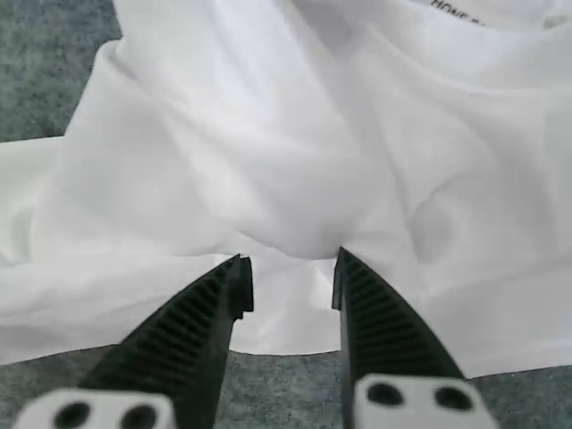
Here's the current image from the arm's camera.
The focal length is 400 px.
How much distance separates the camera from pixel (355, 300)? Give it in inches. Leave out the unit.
4.2

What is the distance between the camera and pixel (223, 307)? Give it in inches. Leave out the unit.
4.3

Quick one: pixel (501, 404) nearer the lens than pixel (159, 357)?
no

